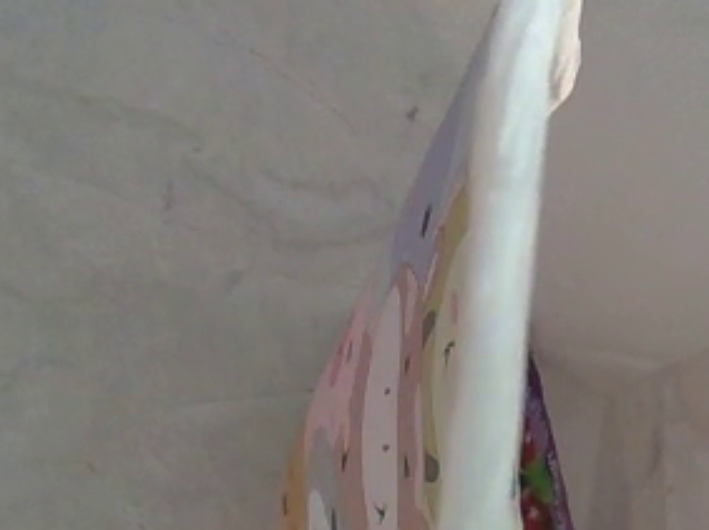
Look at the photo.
distance from camera to the surface at (167,249): 38.9 centimetres.
the surface at (373,8) camera depth: 45.0 centimetres.
the surface at (544,486) depth (from camera): 34.6 centimetres.
the surface at (290,202) camera depth: 40.9 centimetres.
the surface at (373,8) / the surface at (290,202) distance: 10.5 centimetres.
the surface at (28,355) z-depth: 36.3 centimetres.
sensor-to-surface at (672,460) distance: 34.3 centimetres.
